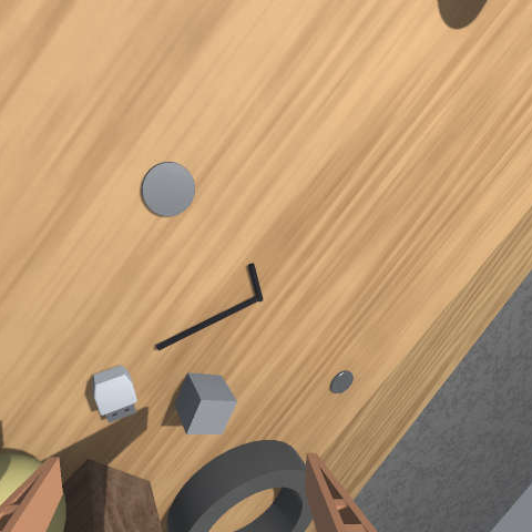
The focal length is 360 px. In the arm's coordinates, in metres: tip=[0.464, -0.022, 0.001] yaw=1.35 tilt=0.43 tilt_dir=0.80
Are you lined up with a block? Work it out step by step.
Block: at (205, 403)
Going straight down, the gripper lands at: (138, 341)
Gap right in the picture ≈ 0.026 m
Gap up in the picture ≈ -0.031 m
Picture right, in the arm's axes = (cos(yaw), sin(yaw)) = (cos(1.35), sin(1.35)) = (0.219, 0.976)
Picture up, in the arm's axes = (-sin(yaw), cos(yaw)) = (-0.976, 0.219)
Move = gap right × picture right + gap up × picture up = 0.026 × (0.219, 0.976) + (-0.031) × (-0.976, 0.219) = (0.036, 0.019) m
Target = tip + move = (0.464, -0.022) + (0.036, 0.019) = (0.500, -0.003) m
Length of the move = √(0.036² + 0.019²) = 0.041 m
Lined up (within 0.02 m)? 0.041 ≥ 0.02, so no
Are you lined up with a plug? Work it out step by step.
Plug: at (114, 394)
Going straight down, the gripper lands at: (138, 341)
Gap right in the picture ≈ -0.015 m
Gap up in the picture ≈ -0.019 m
Picture right, in the arm's axes = (cos(yaw), sin(yaw)) = (cos(1.35), sin(1.35)) = (0.219, 0.976)
Picture up, in the arm's axes = (-sin(yaw), cos(yaw)) = (-0.976, 0.219)
Move = gap right × picture right + gap up × picture up = -0.015 × (0.219, 0.976) + (-0.019) × (-0.976, 0.219) = (0.015, -0.019) m
Target = tip + move = (0.464, -0.022) + (0.015, -0.019) = (0.479, -0.041) m
Length of the move = √(0.015² + (-0.019)²) = 0.024 m
Lined up (within 0.02 m)? 0.024 ≥ 0.02, so no
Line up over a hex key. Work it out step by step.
Hex key: at (221, 315)
Going straight down, the gripper lands at: (138, 341)
Gap right in the picture ≈ 0.043 m
Gap up in the picture ≈ 0.006 m
Picture right, in the arm's axes = (cos(yaw), sin(yaw)) = (cos(1.35), sin(1.35)) = (0.219, 0.976)
Picture up, in the arm's axes = (-sin(yaw), cos(yaw)) = (-0.976, 0.219)
Move = gap right × picture right + gap up × picture up = 0.043 × (0.219, 0.976) + 0.006 × (-0.976, 0.219) = (0.004, 0.043) m
Target = tip + move = (0.464, -0.022) + (0.004, 0.043) = (0.468, 0.021) m
Length of the move = √(0.004² + 0.043²) = 0.043 m
Lined up before moving (within 0.02 m)? 0.043 ≥ 0.02, so no
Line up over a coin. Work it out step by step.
Coin: at (167, 188)
Going straight down, the gripper lands at: (138, 341)
Gap right in the picture ≈ 0.019 m
Gap up in the picture ≈ 0.074 m
Picture right, in the arm's axes = (cos(yaw), sin(yaw)) = (cos(1.35), sin(1.35)) = (0.219, 0.976)
Picture up, in the arm's axes = (-sin(yaw), cos(yaw)) = (-0.976, 0.219)
Move = gap right × picture right + gap up × picture up = 0.019 × (0.219, 0.976) + 0.074 × (-0.976, 0.219) = (-0.068, 0.035) m
Target = tip + move = (0.464, -0.022) + (-0.068, 0.035) = (0.396, 0.013) m
Length of the move = √((-0.068)² + 0.035²) = 0.076 m
Lined up before moving (within 0.02 m)? 0.076 ≥ 0.02, so no
